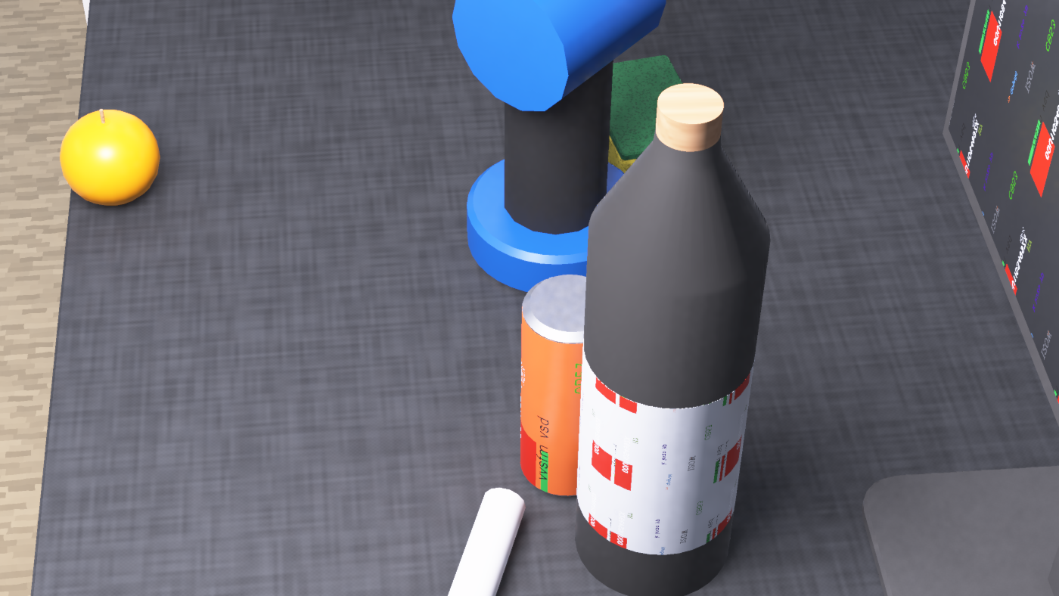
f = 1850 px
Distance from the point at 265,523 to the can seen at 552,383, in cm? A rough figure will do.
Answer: 19
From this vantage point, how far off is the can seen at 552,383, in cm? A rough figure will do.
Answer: 101
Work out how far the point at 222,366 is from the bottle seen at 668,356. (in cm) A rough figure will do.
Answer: 37
